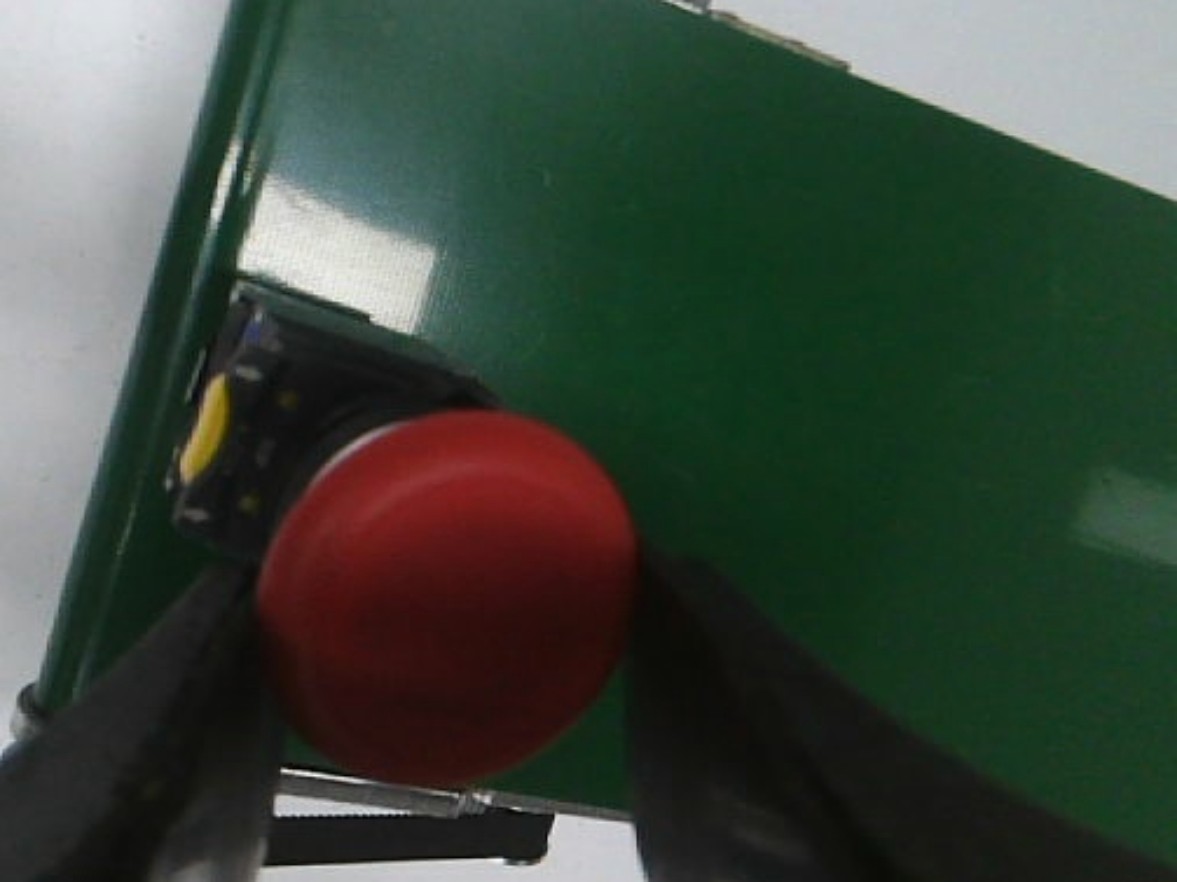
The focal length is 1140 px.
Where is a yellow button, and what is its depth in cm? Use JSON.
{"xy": [209, 426], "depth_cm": 14.5}
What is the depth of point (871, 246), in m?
0.224
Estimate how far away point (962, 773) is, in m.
0.079
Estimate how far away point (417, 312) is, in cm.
20.1
